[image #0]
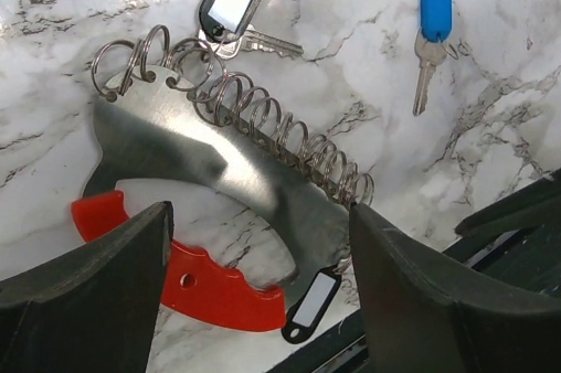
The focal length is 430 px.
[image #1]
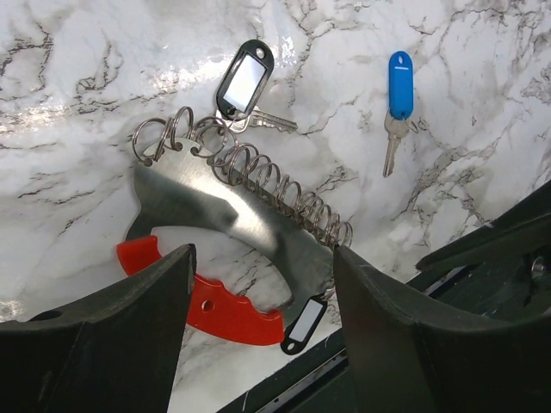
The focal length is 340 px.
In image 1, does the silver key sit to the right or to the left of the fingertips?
right

